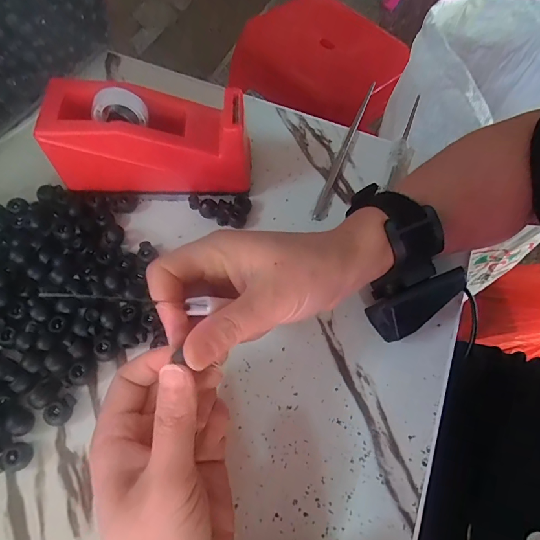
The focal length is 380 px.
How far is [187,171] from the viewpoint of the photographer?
0.297m

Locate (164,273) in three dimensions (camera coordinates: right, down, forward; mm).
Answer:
(-55, 2, 197)

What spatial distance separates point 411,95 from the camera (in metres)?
0.550

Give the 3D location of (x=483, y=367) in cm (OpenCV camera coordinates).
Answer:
(23.3, 10.6, 41.6)

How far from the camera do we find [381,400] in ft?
0.851

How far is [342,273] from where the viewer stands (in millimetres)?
213

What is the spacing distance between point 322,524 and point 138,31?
1637mm

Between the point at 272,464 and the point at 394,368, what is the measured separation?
0.105m

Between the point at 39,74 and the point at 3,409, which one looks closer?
the point at 3,409

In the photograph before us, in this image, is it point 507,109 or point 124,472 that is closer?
point 124,472

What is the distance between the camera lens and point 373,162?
1.142 ft

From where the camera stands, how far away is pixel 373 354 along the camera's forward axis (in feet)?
0.893

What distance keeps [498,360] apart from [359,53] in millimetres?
670

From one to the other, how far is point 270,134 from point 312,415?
0.249 m

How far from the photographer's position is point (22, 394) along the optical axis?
0.242 meters

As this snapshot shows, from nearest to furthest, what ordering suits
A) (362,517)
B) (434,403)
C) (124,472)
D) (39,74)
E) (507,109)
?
1. (124,472)
2. (362,517)
3. (434,403)
4. (39,74)
5. (507,109)

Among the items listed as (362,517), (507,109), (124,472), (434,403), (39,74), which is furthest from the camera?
(507,109)

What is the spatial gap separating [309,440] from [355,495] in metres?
0.041

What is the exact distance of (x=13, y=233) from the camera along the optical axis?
0.288 meters

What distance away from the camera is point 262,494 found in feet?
0.763

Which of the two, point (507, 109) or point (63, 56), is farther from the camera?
point (507, 109)

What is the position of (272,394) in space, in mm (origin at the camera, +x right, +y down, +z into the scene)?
(2, 84, 258)

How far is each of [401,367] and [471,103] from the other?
0.339m
